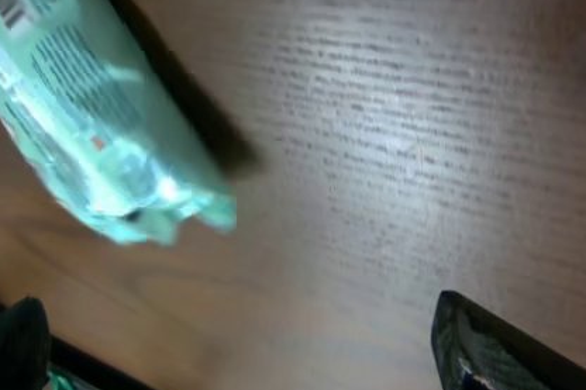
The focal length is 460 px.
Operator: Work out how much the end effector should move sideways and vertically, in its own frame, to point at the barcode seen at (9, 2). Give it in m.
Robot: 0.071 to the left, then 0.059 up
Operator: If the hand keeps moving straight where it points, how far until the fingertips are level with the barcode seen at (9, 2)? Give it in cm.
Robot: 8.0
